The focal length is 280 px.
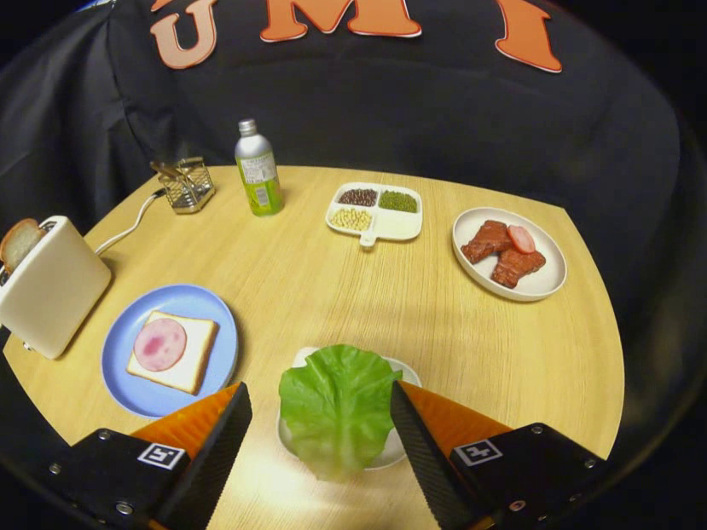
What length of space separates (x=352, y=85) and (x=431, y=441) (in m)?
0.678

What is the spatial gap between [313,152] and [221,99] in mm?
348

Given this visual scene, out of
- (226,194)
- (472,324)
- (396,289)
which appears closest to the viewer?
(472,324)

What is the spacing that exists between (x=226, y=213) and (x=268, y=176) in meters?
0.144

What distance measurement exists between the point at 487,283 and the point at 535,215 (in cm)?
31.1

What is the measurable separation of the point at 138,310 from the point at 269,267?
0.689 feet

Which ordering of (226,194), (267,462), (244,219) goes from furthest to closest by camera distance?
1. (226,194)
2. (244,219)
3. (267,462)

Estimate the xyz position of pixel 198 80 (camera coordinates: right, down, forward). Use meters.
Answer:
(-0.433, -0.646, 0.555)

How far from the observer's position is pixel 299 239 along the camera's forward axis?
1.440 ft

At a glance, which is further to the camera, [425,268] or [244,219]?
[244,219]

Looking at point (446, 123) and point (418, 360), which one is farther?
point (446, 123)

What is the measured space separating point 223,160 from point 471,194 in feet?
2.617

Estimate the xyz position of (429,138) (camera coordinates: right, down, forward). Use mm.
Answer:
(180, -329, 562)

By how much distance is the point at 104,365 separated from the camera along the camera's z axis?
0.222 m

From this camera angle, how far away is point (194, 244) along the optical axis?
43.9cm

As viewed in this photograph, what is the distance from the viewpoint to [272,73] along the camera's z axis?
0.510 metres

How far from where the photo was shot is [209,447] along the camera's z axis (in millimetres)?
68

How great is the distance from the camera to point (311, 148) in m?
0.679

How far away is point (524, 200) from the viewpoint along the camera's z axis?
54.5 centimetres

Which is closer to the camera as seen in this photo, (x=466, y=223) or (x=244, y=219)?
(x=466, y=223)

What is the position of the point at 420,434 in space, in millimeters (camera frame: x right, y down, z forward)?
(29, 77, 90)

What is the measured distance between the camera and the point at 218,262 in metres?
0.406

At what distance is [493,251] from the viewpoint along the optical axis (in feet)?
1.307
